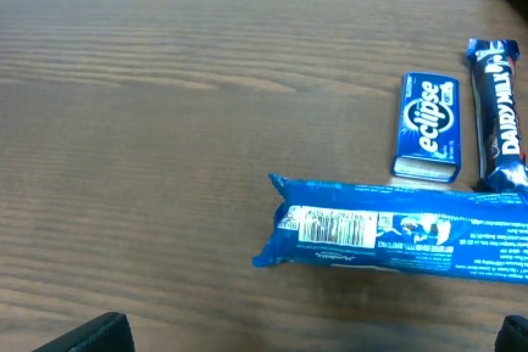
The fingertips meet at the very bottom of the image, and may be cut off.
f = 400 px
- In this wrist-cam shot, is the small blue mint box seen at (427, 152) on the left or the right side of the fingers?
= right
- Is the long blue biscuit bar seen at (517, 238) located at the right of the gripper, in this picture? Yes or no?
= yes
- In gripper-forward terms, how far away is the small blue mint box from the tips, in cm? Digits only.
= 15.1
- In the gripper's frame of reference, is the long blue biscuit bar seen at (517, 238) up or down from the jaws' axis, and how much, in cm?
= 2.6 down
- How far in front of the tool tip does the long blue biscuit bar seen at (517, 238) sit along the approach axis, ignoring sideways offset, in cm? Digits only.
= 8.6
